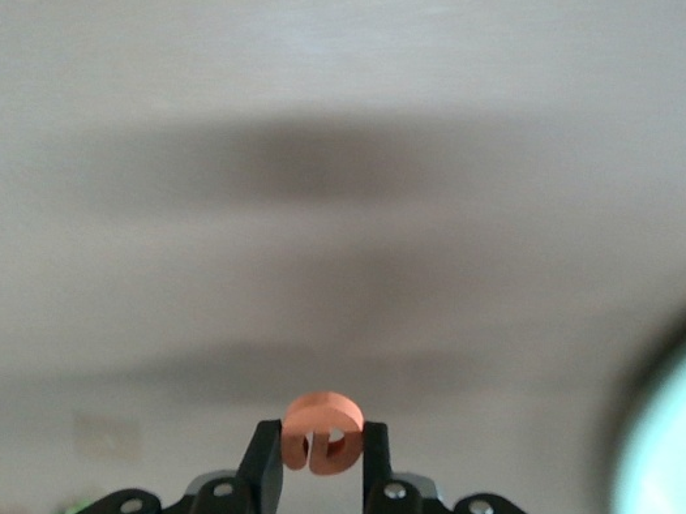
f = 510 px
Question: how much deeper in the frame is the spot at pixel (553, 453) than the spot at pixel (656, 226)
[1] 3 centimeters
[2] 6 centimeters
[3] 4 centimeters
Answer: [1] 3 centimeters

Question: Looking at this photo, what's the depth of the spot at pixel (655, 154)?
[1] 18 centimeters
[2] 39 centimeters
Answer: [1] 18 centimeters

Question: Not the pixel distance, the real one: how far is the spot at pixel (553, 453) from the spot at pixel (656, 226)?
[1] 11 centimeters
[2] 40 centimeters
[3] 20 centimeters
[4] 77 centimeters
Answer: [1] 11 centimeters

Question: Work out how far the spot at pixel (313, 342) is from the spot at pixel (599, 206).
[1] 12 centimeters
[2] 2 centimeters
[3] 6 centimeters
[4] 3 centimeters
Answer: [1] 12 centimeters

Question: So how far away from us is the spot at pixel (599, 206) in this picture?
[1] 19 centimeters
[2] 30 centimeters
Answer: [1] 19 centimeters

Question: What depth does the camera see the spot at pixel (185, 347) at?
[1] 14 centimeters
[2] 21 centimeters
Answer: [2] 21 centimeters

